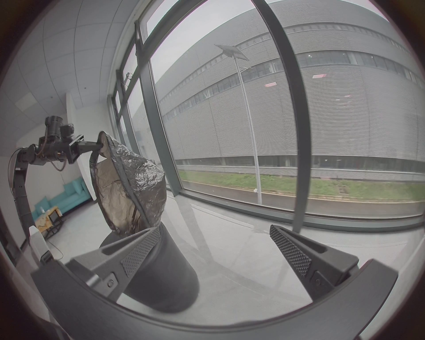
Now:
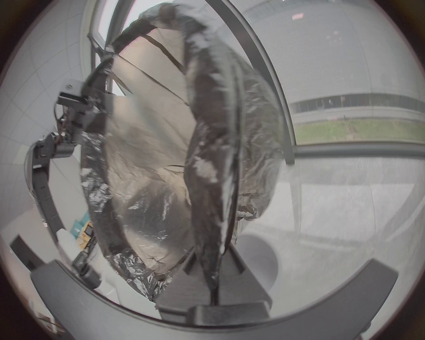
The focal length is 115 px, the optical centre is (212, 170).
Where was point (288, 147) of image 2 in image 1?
[294, 219]
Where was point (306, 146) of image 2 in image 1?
[308, 219]
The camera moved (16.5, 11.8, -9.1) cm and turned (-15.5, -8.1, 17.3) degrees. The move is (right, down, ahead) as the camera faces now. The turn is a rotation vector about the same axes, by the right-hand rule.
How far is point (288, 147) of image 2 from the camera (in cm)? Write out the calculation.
In image 1: (294, 219)
Lens distortion: too large to triangulate
Estimated depth: about 65.2 cm
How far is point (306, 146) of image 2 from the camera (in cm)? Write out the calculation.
In image 1: (308, 219)
Lens distortion: too large to triangulate
Estimated depth: about 65.1 cm
